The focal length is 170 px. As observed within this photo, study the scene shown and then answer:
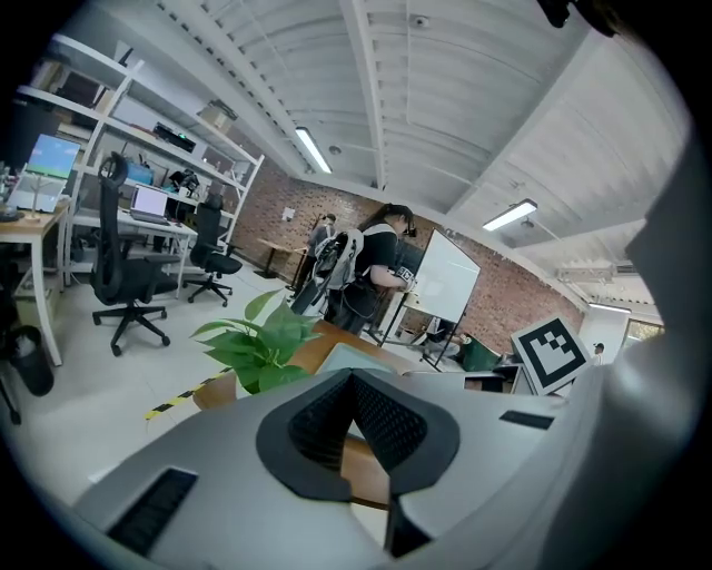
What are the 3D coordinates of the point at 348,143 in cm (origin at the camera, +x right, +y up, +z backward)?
(-6.7, 239.5, -239.1)

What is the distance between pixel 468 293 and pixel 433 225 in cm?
177.1

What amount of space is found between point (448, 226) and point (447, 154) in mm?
1601

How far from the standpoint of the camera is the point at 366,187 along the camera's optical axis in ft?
11.146

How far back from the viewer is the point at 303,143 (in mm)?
2699

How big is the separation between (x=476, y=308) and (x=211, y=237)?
179.88 inches

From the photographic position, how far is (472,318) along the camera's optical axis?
3007 mm

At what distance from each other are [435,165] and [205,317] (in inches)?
139.78

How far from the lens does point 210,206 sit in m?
1.502

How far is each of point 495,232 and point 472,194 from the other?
1.507 metres

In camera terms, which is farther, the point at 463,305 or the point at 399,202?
the point at 399,202

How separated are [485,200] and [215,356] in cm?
351.0

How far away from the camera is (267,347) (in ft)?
0.720

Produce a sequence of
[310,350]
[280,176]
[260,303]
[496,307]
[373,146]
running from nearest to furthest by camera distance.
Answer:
1. [260,303]
2. [310,350]
3. [373,146]
4. [496,307]
5. [280,176]

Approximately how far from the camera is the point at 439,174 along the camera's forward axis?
2306 mm

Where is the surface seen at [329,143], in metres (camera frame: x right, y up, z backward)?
(-0.417, 2.557, -2.539)

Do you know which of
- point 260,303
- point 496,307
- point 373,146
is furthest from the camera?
point 496,307

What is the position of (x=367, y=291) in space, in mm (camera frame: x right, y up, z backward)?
(89, -50, -1001)

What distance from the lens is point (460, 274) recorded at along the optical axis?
73.33 inches

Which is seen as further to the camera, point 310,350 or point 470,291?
point 470,291

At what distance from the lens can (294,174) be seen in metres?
3.522

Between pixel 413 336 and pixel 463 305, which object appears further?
pixel 413 336

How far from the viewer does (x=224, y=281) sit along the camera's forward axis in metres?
2.230
